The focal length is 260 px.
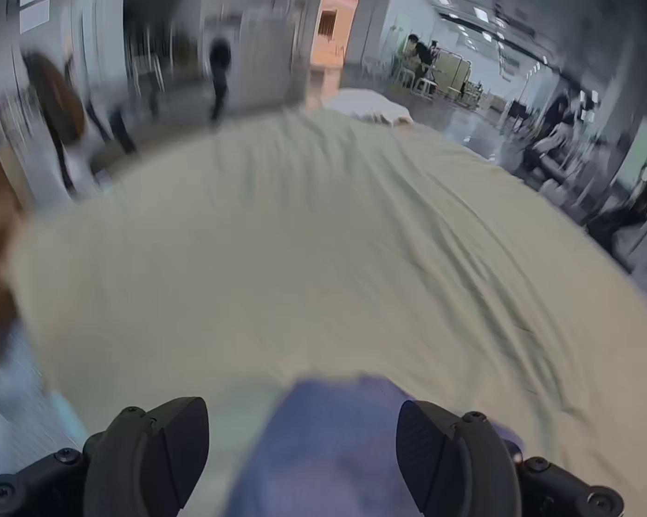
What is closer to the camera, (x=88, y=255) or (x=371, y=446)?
(x=371, y=446)

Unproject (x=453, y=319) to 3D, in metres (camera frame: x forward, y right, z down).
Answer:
(0.270, 0.148, 0.066)

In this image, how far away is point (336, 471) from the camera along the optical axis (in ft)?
0.52

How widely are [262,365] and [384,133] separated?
2.393 feet

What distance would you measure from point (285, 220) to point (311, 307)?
149 millimetres

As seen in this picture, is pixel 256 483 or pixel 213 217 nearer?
pixel 256 483

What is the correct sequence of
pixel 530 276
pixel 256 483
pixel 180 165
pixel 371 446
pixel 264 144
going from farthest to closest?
pixel 264 144
pixel 180 165
pixel 530 276
pixel 371 446
pixel 256 483

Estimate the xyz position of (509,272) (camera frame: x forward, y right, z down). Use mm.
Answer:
(342, 287, 14)

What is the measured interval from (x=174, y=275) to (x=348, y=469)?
27.9 cm

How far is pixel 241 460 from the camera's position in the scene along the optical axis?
0.16 metres

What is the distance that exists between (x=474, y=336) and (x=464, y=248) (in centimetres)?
15.4

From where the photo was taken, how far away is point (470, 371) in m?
0.23

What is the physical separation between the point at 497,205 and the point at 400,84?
6.25 meters

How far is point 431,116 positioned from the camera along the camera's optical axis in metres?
3.52

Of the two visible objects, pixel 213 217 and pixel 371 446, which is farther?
pixel 213 217

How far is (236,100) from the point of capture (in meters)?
1.88

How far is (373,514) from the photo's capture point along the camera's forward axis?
0.13 m

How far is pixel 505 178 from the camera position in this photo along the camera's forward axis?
656 mm

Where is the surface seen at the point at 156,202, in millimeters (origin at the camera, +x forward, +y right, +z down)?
(391, -285, -105)

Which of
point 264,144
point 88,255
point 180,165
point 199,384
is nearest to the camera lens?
point 199,384

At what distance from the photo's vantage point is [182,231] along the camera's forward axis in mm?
340

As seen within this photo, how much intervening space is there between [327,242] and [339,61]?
7240 mm

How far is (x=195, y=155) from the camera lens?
1.716 ft
